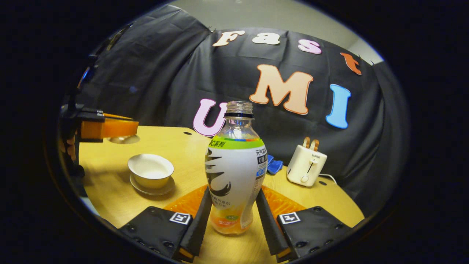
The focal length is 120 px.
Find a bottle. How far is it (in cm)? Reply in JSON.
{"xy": [236, 152], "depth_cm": 8.2}
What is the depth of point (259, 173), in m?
0.087
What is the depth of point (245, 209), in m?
0.097
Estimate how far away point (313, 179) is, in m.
0.322
